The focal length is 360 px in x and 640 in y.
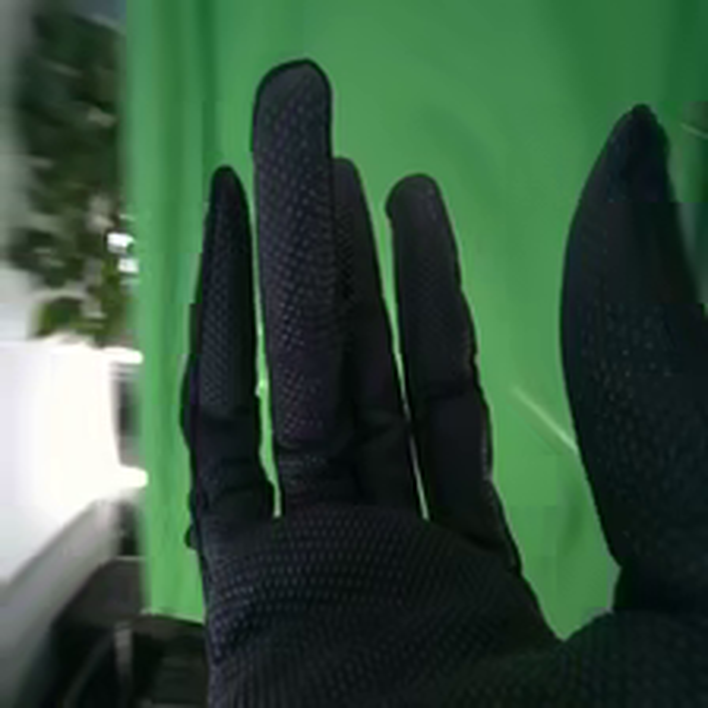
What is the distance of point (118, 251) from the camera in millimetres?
2459

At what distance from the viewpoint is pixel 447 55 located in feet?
3.502

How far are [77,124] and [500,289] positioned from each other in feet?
8.570

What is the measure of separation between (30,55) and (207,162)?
6.454ft

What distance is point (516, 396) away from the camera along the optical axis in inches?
45.31

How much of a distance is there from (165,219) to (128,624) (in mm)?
2335

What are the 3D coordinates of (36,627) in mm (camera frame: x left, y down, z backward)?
(2304, 1113, -2546)

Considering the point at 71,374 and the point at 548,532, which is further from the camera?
the point at 71,374

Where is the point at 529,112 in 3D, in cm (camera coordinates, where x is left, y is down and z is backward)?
(-50.4, -39.6, -104.2)

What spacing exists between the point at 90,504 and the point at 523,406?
346.9cm

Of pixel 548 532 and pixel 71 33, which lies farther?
pixel 71 33

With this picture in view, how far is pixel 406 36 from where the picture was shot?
107.9 centimetres

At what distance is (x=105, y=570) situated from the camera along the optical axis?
3.004 meters

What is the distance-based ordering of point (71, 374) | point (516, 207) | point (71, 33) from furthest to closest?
1. point (71, 374)
2. point (71, 33)
3. point (516, 207)

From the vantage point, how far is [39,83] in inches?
86.78

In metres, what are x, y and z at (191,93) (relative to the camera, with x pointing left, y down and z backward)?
(0.530, -0.464, -1.130)

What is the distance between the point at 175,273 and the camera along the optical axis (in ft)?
3.834

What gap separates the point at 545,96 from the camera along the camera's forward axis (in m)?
1.030

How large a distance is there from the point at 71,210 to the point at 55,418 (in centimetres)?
94.9

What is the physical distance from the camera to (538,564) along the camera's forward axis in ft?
3.972

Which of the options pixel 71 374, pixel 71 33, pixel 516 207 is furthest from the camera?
pixel 71 374

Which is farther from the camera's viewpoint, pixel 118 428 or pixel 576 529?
pixel 118 428

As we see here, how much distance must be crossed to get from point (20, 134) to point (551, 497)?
314.1 centimetres
